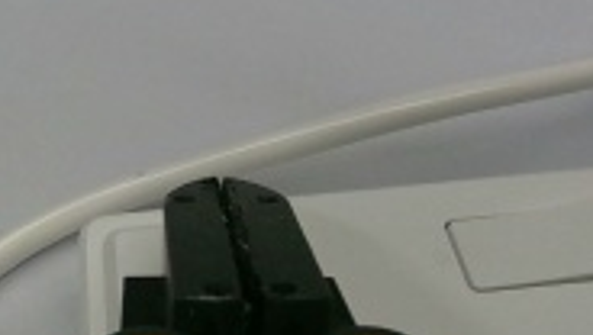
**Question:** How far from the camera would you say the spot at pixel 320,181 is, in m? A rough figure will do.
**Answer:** Roughly 0.16 metres

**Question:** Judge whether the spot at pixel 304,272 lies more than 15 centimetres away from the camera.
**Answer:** No

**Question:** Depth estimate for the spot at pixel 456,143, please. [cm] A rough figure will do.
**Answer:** Roughly 17 centimetres

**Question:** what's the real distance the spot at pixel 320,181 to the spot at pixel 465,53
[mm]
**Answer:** Roughly 58 millimetres

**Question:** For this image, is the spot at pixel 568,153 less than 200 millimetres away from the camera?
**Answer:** Yes

